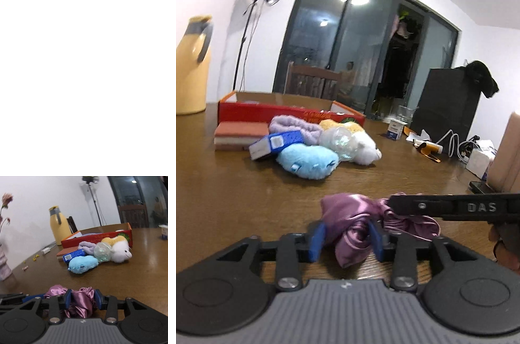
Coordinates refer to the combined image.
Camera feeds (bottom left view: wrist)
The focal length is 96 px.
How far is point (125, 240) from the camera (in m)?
0.288
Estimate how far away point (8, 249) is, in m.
0.585
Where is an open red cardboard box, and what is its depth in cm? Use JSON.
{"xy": [96, 239], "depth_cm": 37.8}
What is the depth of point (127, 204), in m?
1.535
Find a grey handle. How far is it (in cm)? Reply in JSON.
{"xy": [59, 219], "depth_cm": 60.0}
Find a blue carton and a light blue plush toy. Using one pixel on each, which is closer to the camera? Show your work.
Blue carton: at (73, 255), depth: about 32.2 cm
Light blue plush toy: at (83, 264), depth: about 26.4 cm
Comparison: 26.4 < 32.2
Closer to the camera: light blue plush toy
